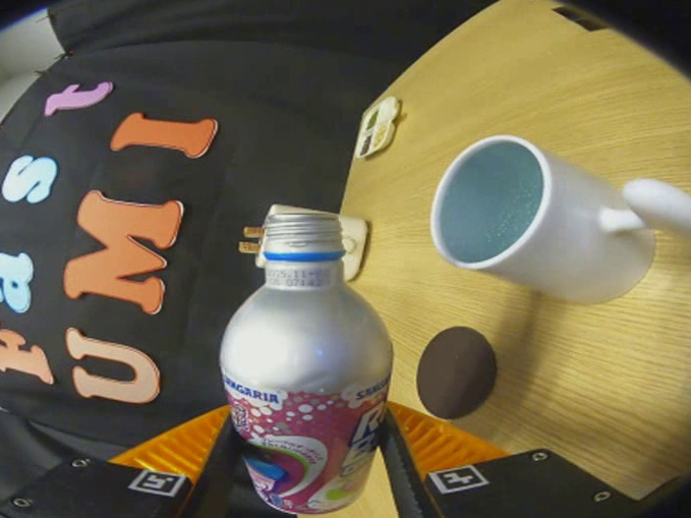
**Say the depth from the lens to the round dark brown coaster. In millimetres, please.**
~194 millimeters

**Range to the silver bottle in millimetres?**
~95 millimeters

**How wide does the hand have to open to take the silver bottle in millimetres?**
~58 millimeters

